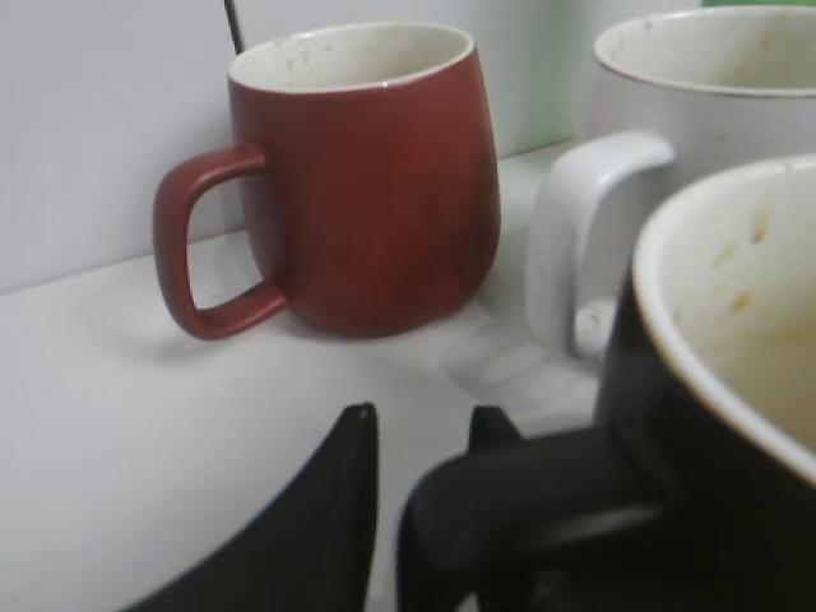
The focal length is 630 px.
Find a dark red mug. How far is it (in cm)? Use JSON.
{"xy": [364, 153], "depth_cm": 17.3}
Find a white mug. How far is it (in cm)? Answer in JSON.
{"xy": [704, 92], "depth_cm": 13.5}
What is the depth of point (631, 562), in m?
0.069
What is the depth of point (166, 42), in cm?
24.2
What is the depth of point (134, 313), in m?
0.238
